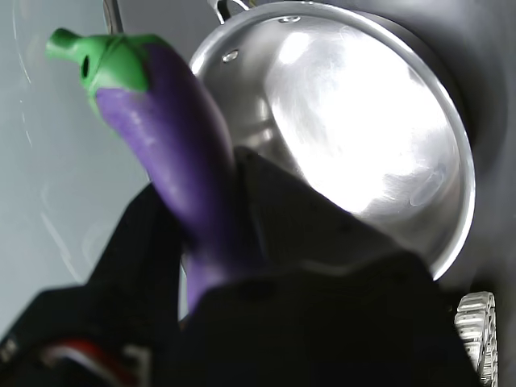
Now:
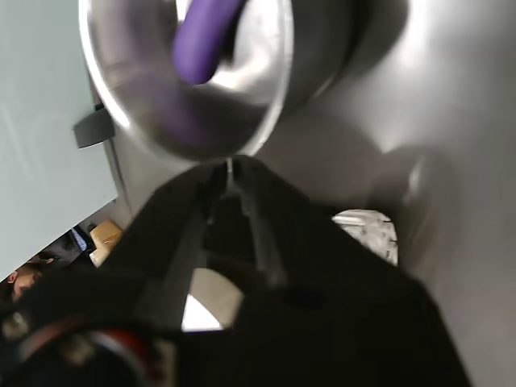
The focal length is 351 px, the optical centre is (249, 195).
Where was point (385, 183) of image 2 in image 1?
[487, 266]
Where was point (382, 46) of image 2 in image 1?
[489, 159]
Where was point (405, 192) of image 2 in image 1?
[503, 270]
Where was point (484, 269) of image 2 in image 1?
out of view
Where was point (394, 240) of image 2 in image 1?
[493, 307]
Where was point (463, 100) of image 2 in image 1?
out of view
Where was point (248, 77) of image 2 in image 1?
[368, 195]
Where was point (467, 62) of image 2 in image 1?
out of view
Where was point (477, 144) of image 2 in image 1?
out of view
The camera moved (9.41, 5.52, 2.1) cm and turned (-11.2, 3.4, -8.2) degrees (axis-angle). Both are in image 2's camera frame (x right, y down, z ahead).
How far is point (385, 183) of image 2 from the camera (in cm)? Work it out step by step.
Match in image 1: (487, 266)
Lens distortion: too large to triangulate
Depth ≈ 26.0 cm
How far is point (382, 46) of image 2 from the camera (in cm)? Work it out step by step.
Match in image 1: (489, 159)
Lens distortion: too large to triangulate
Depth ≈ 20.3 cm
